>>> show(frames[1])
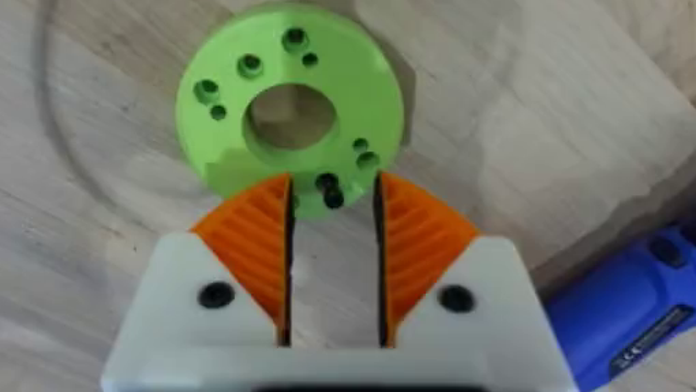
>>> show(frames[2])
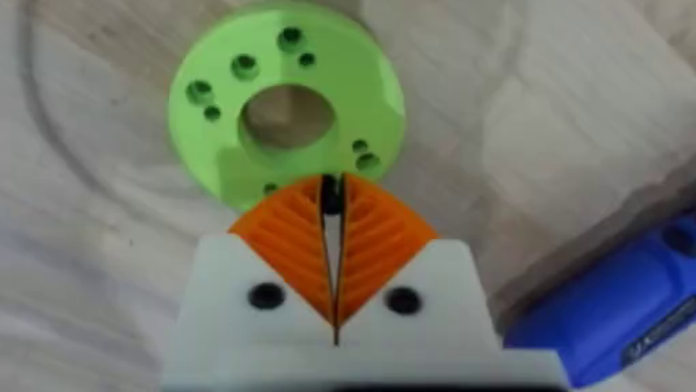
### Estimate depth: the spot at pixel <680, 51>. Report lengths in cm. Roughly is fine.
about 20 cm

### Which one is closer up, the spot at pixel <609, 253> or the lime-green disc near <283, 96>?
the lime-green disc near <283, 96>

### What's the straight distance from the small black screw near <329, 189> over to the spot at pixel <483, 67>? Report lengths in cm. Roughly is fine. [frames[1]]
about 8 cm

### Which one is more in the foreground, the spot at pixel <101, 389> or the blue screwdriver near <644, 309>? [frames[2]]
the blue screwdriver near <644, 309>

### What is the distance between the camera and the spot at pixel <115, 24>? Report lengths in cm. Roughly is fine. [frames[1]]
about 18 cm

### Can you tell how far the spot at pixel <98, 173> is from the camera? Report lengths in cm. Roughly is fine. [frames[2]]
about 21 cm

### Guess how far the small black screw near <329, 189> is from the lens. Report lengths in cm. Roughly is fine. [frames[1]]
about 21 cm

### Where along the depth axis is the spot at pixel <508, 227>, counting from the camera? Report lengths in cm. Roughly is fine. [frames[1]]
about 25 cm

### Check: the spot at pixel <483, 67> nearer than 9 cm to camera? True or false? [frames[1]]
false

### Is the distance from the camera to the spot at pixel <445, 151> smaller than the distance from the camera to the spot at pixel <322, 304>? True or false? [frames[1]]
true

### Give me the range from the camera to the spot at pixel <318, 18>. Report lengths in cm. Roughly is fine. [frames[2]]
about 17 cm

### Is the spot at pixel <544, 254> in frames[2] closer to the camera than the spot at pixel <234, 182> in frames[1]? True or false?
false

